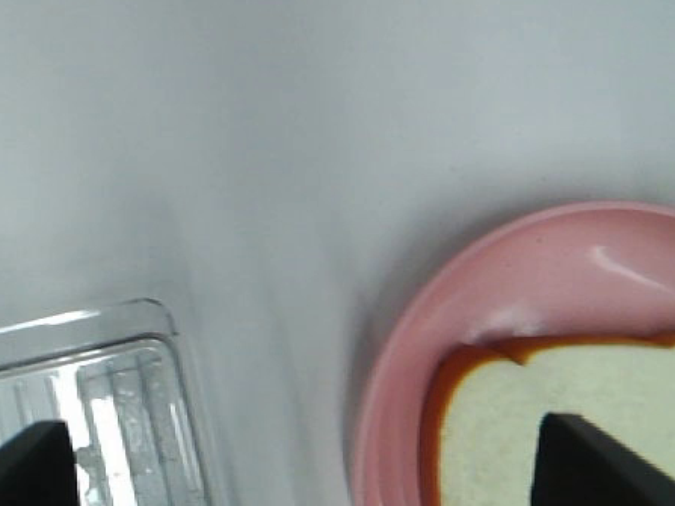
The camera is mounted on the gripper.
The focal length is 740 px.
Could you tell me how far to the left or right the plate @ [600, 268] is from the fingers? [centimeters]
Right by 12.2 cm.
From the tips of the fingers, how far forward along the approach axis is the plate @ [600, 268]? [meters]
0.180 m.
